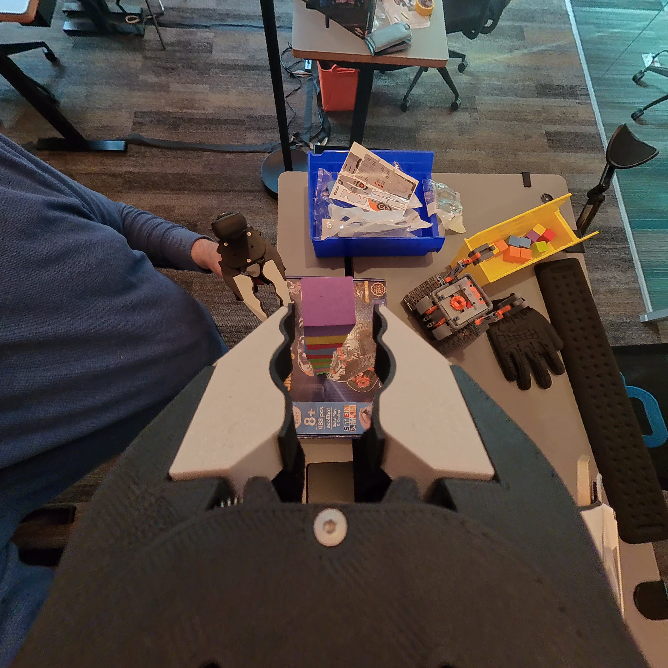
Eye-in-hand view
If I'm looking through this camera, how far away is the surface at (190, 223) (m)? 1.824
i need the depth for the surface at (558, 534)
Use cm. 5.2
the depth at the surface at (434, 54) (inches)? 53.6
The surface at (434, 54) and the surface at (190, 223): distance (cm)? 162.4
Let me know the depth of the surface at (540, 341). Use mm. 615
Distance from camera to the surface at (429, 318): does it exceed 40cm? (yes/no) Yes.
